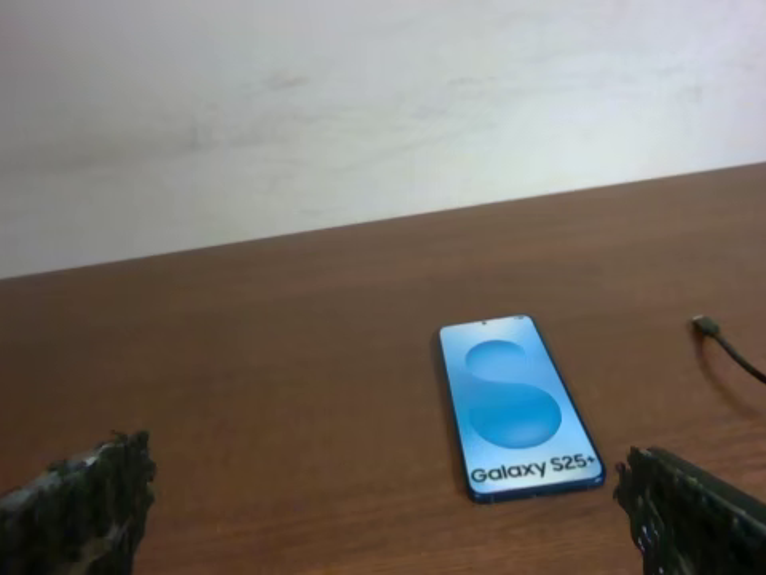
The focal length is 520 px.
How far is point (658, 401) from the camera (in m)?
0.326
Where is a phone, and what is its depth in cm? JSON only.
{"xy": [532, 457], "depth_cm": 29.5}
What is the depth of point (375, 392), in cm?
36.9
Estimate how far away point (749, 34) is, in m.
0.557
